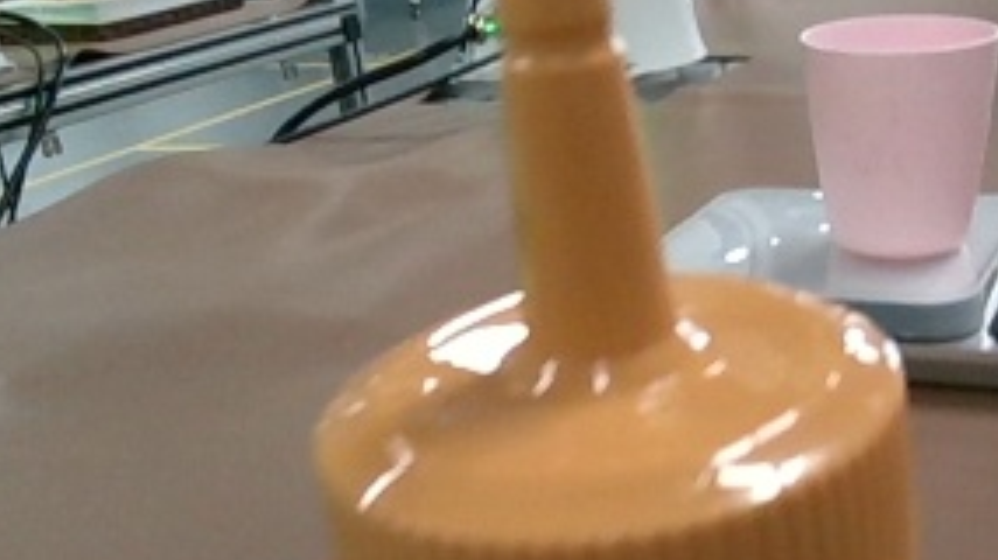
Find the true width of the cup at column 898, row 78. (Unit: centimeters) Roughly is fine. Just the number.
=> 6
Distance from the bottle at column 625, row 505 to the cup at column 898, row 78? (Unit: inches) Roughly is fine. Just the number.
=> 16
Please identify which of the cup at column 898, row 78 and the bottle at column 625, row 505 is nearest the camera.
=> bottle
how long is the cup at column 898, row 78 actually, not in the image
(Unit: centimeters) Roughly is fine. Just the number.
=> 10
